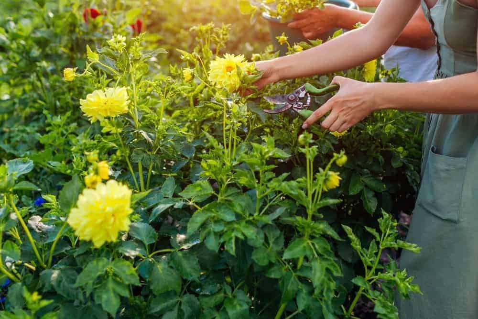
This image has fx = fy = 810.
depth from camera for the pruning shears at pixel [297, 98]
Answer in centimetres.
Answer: 171.5
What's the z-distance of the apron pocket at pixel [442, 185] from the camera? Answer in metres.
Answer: 1.710
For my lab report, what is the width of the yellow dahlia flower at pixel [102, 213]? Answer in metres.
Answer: 0.114
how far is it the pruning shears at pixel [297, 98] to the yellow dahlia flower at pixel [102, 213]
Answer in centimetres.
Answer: 57.9
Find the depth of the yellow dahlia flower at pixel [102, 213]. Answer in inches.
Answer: 51.3
